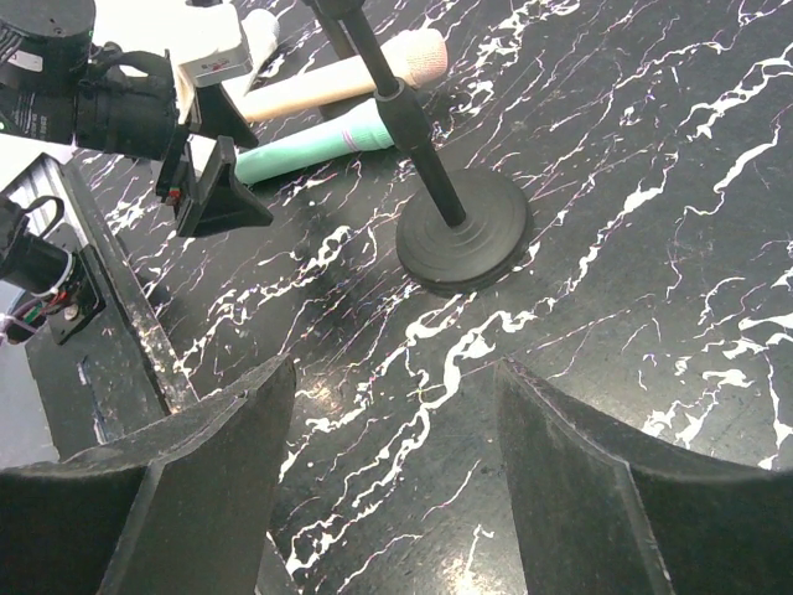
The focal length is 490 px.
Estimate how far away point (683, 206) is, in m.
0.329
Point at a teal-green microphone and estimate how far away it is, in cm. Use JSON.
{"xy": [356, 130], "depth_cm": 44.5}
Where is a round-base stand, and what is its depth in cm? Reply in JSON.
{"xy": [461, 259], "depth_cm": 36.1}
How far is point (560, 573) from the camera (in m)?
0.090
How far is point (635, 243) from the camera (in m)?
0.331
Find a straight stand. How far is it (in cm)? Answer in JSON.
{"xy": [464, 229], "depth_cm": 36.8}
